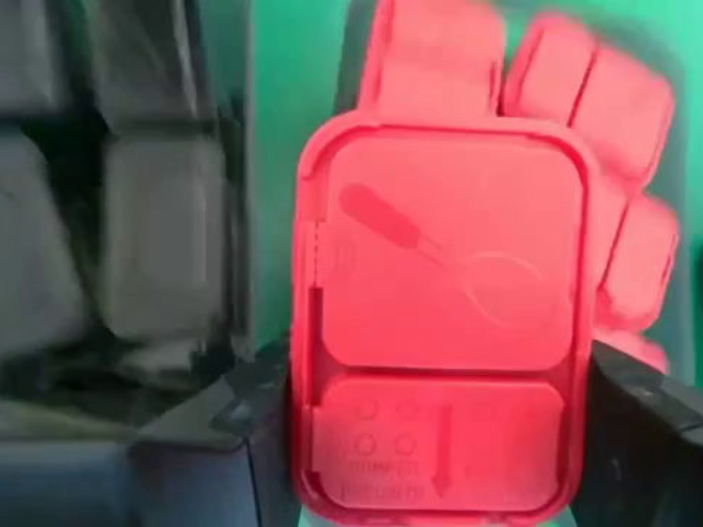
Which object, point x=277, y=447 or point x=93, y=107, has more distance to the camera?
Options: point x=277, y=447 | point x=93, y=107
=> point x=93, y=107
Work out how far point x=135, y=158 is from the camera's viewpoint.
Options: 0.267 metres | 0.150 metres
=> 0.150 metres
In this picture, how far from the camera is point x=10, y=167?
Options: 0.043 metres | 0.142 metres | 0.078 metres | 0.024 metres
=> 0.142 metres
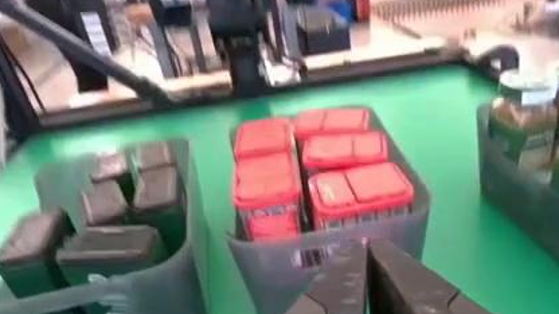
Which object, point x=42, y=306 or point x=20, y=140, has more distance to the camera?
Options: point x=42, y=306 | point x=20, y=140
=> point x=20, y=140
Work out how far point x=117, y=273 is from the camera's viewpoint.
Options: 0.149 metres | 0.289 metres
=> 0.289 metres
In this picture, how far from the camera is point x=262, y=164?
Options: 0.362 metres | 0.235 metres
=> 0.362 metres
